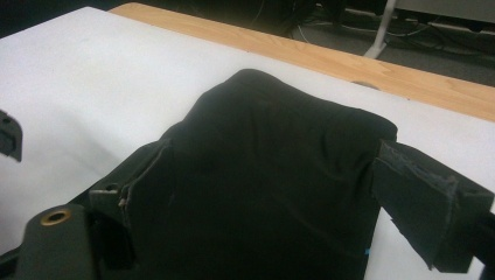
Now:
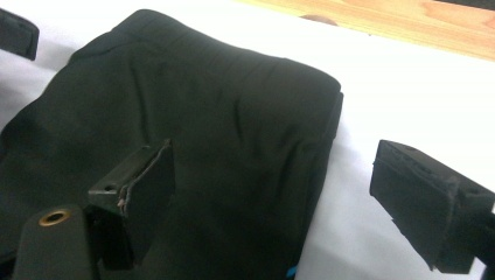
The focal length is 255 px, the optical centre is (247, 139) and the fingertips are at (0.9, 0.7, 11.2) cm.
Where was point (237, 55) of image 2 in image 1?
[323, 104]
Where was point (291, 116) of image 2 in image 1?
[363, 145]
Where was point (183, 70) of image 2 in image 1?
[284, 111]
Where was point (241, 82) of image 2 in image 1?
[326, 121]
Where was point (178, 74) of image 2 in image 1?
[280, 113]
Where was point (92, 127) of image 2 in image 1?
[218, 147]
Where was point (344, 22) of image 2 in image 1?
[386, 89]
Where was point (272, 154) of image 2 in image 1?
[350, 171]
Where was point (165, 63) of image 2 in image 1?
[271, 105]
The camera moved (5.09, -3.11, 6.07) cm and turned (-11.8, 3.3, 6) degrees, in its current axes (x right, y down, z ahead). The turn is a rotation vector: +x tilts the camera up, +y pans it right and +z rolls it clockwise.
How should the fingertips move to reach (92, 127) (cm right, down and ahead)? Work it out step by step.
Match in image 1: (218, 147)
Lens distortion: small
With the camera's turn undone = (218, 147) rotated by (11.8, -3.3, -6) degrees = (201, 98)
Disparity in x = 201 - 92 = 109 px
Pixels from centre = 201 - 247 = -46 px
Depth = (focal length × move right - pixels from centre × move ahead) / disparity = (255 × 5.09 - (-46) × 6.07) / 109 = (1297.95 - (-279.22)) / 109 = 1577.17 / 109 = 14.5 cm
Right of the camera = (x - centre x) × depth / focal length = (92 - 247) × 14.5 / 255 = -8.8 cm
Down from the camera = (y - centre y) × depth / focal length = (127 - 139) × 14.5 / 255 = -0.7 cm
From the fingertips = (right, down, depth) - fingertips = (-8.8, -0.7, 14.5) - (0.9, 0.7, 11.2) = (-9.7, -1.4, 3.3) cm
Between the fingers? no
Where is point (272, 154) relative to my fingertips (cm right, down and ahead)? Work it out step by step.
Match in image 1: (350, 171)
Lens distortion: small
With the camera's turn undone = (350, 171) rotated by (11.8, -3.3, -6) degrees = (333, 108)
Disparity in x = 333 - 272 = 61 px
Pixels from centre = 333 - 247 = 86 px
Depth = (focal length × move right - pixels from centre × move ahead) / disparity = (255 × 5.09 - 86 × 6.07) / 61 = (1297.95 - 522.02) / 61 = 775.93 / 61 = 12.7 cm
Right of the camera = (x - centre x) × depth / focal length = (272 - 247) × 12.7 / 255 = 1.2 cm
Down from the camera = (y - centre y) × depth / focal length = (154 - 139) × 12.7 / 255 = 0.7 cm
From the fingertips = (right, down, depth) - fingertips = (1.2, 0.7, 12.7) - (0.9, 0.7, 11.2) = (0.3, 0.0, 1.5) cm
Between the fingers? maybe
